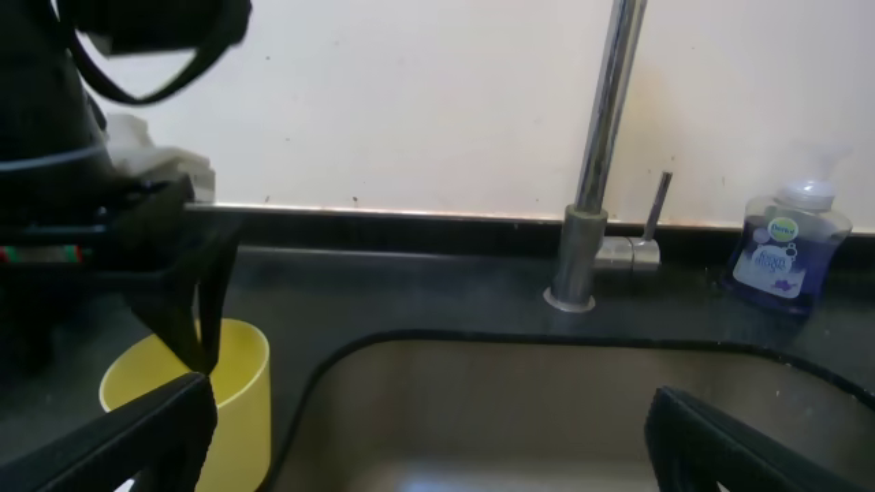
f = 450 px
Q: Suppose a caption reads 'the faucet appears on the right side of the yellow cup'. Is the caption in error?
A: no
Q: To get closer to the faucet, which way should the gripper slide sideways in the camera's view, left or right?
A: right
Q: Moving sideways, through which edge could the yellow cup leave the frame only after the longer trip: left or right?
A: right
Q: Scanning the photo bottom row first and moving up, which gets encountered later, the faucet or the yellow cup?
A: the faucet
